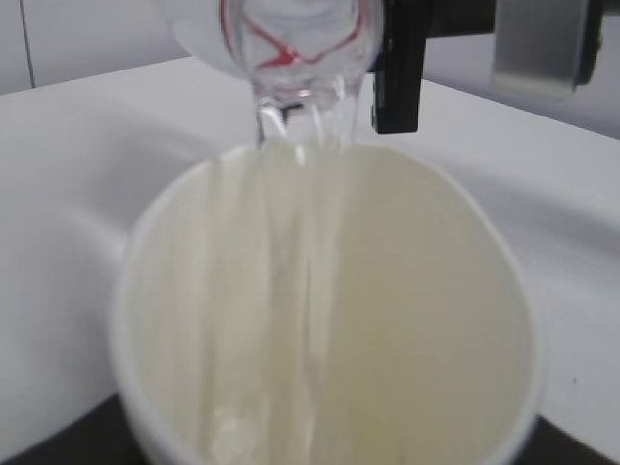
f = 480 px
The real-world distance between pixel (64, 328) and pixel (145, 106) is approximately 25 cm.
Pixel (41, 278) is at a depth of 22 cm.
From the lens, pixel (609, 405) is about 21 cm away.
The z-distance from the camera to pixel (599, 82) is 51 cm.
